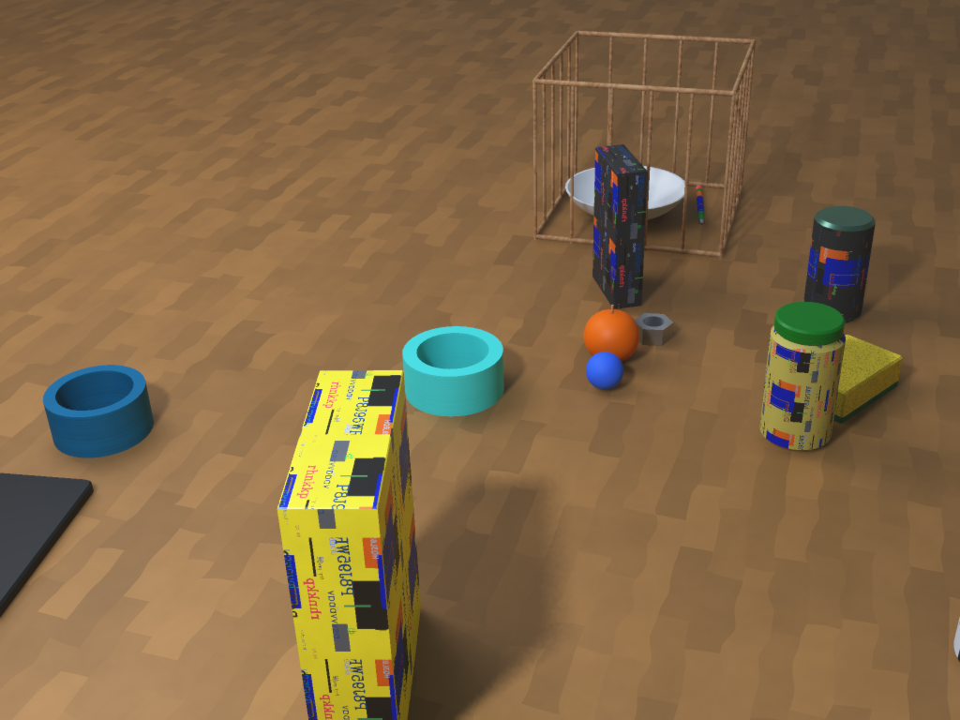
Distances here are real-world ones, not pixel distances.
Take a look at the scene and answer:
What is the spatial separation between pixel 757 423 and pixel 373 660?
1.809ft

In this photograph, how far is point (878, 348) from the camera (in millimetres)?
1205

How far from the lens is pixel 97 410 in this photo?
3.692ft

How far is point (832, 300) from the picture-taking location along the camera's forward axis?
1.311 meters

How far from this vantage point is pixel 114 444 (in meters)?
1.139

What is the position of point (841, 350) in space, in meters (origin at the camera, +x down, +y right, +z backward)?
(-0.009, 0.333, -1.062)

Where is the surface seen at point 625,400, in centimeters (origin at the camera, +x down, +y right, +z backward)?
(4.2, 15.2, -120.0)

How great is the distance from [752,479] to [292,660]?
0.455 meters

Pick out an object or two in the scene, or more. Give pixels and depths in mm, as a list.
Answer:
- pen (700,204): 1617 mm
- box (353,547): 703 mm

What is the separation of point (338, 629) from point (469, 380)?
461mm

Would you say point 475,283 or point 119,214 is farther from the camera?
point 119,214

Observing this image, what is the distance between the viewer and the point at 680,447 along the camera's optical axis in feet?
3.689

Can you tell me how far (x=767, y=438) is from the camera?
112.1 centimetres

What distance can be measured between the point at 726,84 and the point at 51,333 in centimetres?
130.8

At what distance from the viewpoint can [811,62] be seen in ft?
7.299

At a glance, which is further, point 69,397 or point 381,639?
point 69,397

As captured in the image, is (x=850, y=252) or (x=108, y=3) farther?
(x=108, y=3)

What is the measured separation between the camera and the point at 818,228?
4.223 feet
